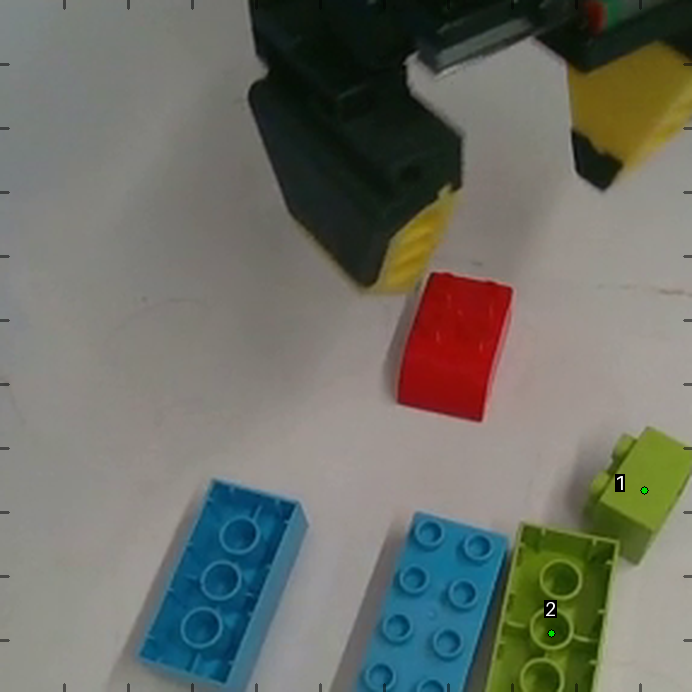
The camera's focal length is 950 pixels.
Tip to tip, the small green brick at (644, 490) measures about 0.04 meters.
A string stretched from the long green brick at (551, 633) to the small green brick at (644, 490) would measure 0.05 meters.
